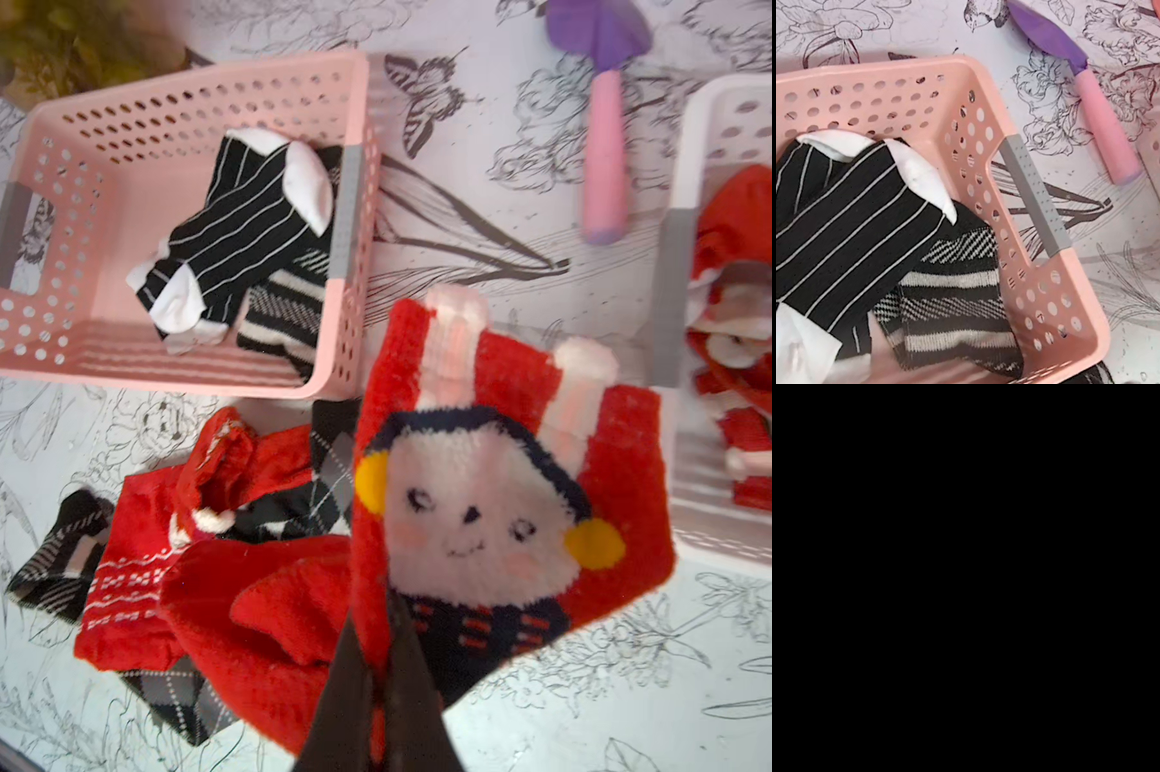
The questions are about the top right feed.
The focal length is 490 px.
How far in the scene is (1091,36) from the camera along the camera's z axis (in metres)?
0.548

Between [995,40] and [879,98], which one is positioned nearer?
[879,98]

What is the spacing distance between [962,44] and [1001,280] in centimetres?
22.1

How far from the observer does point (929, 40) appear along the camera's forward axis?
46.8 centimetres

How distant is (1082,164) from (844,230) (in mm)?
233

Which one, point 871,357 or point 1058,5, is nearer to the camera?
point 871,357

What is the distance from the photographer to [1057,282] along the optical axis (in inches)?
12.47

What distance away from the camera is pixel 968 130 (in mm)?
374

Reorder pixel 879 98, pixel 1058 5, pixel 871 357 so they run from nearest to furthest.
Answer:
1. pixel 871 357
2. pixel 879 98
3. pixel 1058 5

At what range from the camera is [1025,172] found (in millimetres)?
331

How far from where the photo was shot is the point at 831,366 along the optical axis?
0.294 metres

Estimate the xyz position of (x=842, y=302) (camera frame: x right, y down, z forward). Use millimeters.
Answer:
(-84, 69, 314)

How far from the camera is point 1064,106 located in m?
0.488

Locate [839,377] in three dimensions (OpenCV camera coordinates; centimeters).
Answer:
(-8.2, 11.1, 29.7)

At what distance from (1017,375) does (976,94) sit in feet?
0.604

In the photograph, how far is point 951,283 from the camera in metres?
0.351

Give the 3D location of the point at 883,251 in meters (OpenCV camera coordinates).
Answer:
(-0.059, 0.040, 0.333)

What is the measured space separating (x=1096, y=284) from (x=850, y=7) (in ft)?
1.014

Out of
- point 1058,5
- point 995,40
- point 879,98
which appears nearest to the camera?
point 879,98

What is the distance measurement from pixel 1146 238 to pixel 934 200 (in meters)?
0.212

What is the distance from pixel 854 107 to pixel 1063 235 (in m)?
0.162

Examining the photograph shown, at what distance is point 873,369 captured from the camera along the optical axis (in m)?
0.315
